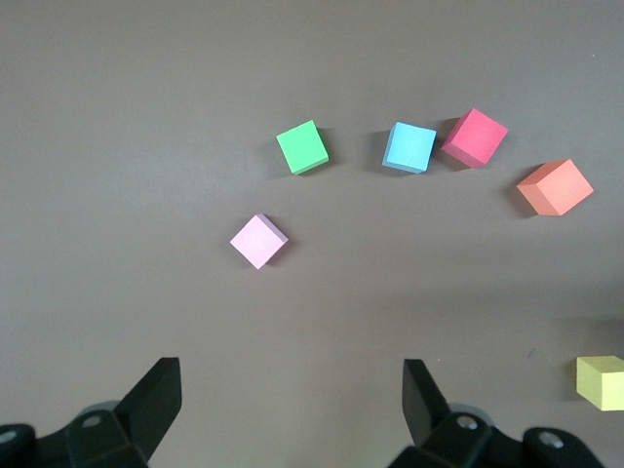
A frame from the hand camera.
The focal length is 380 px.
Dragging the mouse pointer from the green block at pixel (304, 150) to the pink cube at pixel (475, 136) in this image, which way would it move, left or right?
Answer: right
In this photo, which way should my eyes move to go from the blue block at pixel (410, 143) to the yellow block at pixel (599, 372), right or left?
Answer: right
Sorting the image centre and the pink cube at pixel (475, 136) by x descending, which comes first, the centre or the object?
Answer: the object
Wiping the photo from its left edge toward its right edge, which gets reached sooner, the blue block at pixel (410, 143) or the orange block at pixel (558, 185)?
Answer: the blue block
